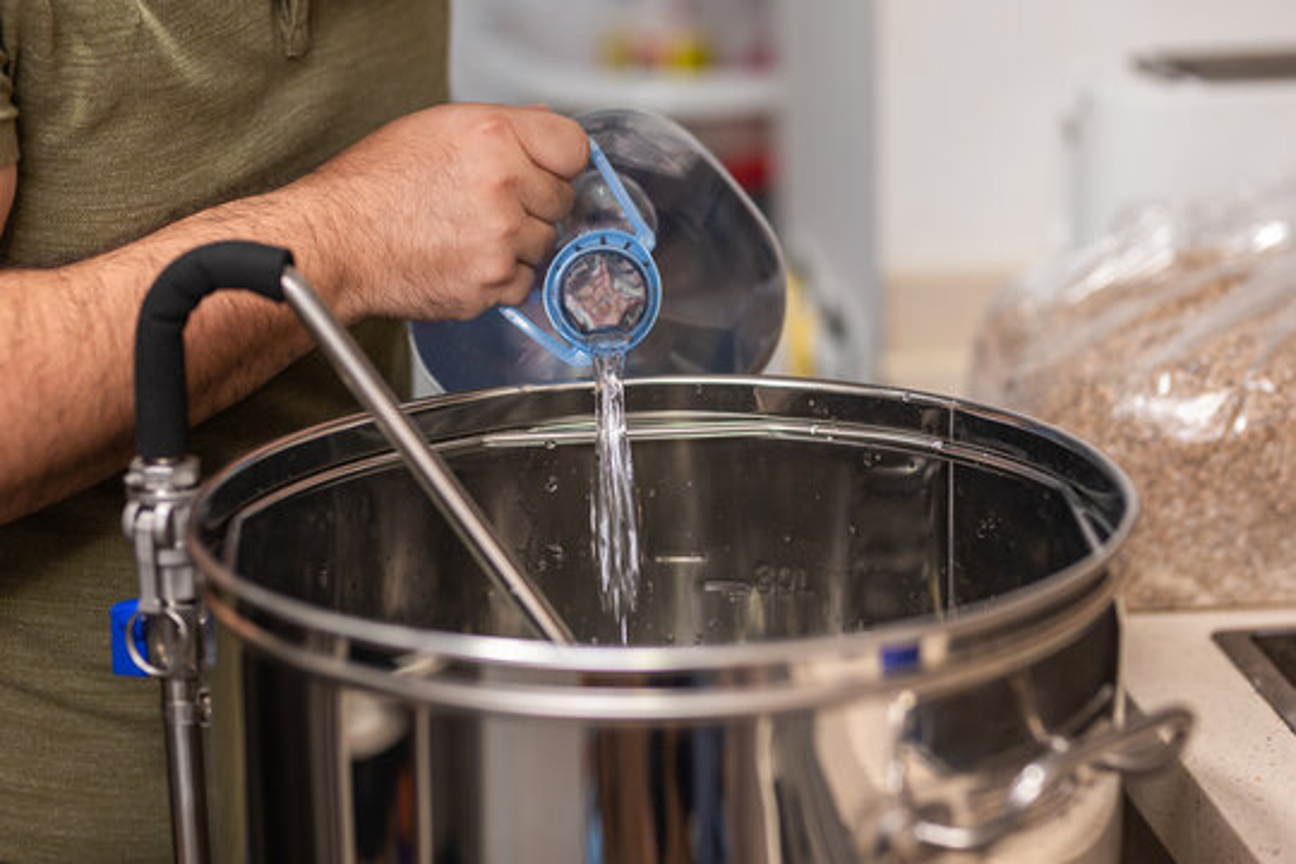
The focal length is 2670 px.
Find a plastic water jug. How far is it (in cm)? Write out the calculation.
Pixel: (630, 274)
Edges: (433, 375), (754, 207)
Span in pixels = sqrt((754 - 433)**2 + (375 - 207)**2) = 362 px
Real span ~ 18.1 cm
Distance from the camera = focal length * real span / span in pixels = 2670 * 18.1 / 362 = 133.5 cm
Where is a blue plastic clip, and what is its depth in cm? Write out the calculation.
Pixel: (121, 639)
Edges: (126, 601), (130, 675)
Span in pixels = sqrt((130 - 126)**2 + (675 - 601)**2) = 74 px
Real span ~ 3.1 cm
Distance from the camera = focal length * real span / span in pixels = 2670 * 3.1 / 74 = 111.9 cm
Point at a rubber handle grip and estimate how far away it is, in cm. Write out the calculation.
Pixel: (171, 332)
Edges: (138, 452), (236, 241)
Span in pixels = sqrt((236 - 138)**2 + (452 - 241)**2) = 233 px
Real span ~ 9.2 cm
Distance from the camera = focal length * real span / span in pixels = 2670 * 9.2 / 233 = 105.4 cm
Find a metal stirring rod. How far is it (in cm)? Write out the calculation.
Pixel: (421, 454)
Edges: (286, 272), (560, 642)
Span in pixels = sqrt((560 - 286)**2 + (642 - 272)**2) = 460 px
Real span ~ 18.1 cm
Distance from the camera = focal length * real span / span in pixels = 2670 * 18.1 / 460 = 105.1 cm
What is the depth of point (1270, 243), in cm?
153.1
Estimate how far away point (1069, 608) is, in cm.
98.4
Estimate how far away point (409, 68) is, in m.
1.384
